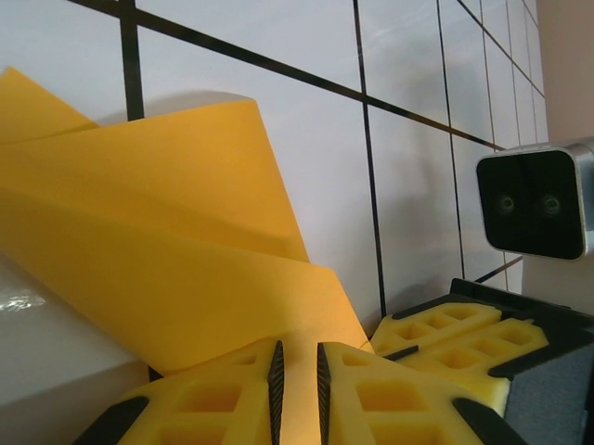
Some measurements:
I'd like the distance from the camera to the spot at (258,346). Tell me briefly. About 8.6 centimetres from the camera.
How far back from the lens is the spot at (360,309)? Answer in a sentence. I'd say 14.2 centimetres.
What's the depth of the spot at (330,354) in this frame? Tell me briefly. 8.1 centimetres, roughly.
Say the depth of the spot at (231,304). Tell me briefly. Around 8.5 centimetres.
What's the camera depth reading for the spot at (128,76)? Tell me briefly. Approximately 8.2 centimetres.
